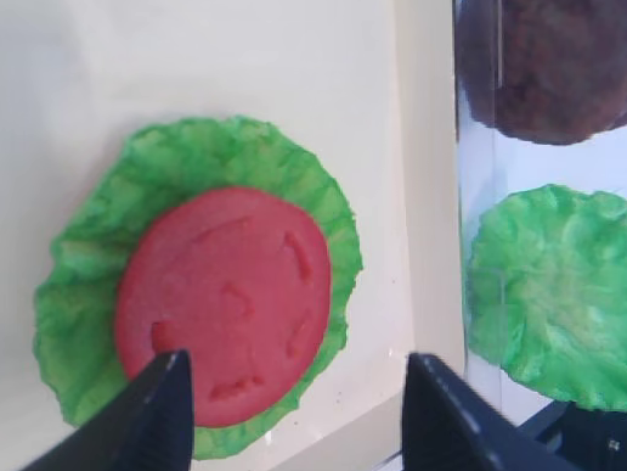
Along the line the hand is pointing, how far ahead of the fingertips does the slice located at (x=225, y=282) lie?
Moving straight along its axis, the tool tip reaches the level of the slice located at (x=225, y=282) after 6.8 centimetres.
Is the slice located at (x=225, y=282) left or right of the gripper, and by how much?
I need to move sideways to line up with the slice located at (x=225, y=282), and the move is 2.3 centimetres to the left.
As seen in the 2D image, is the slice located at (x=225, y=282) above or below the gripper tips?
The slice located at (x=225, y=282) appears above the gripper tips in the 2D image.
